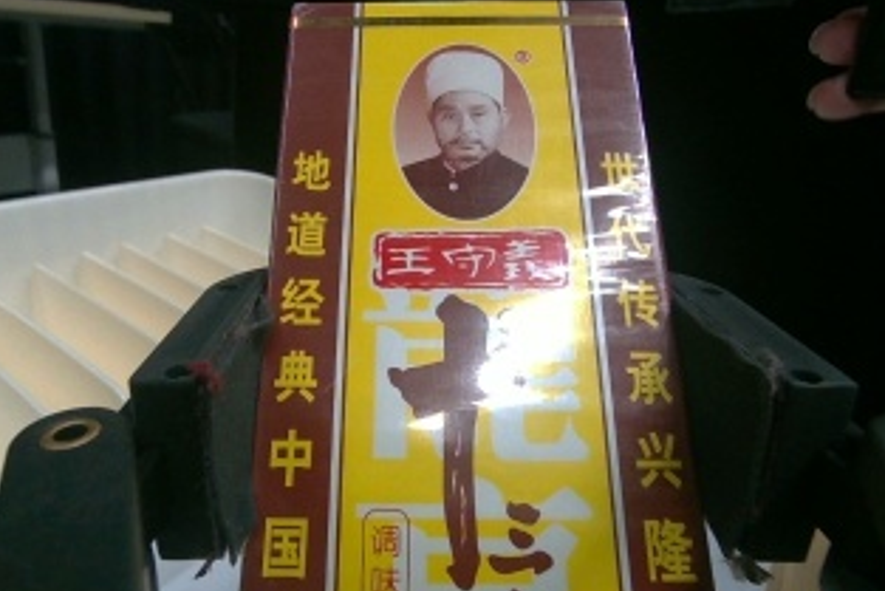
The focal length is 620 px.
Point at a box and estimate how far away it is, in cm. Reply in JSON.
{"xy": [476, 476], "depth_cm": 7.2}
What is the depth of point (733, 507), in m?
0.068
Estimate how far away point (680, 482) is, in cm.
7.2
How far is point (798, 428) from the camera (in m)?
0.061
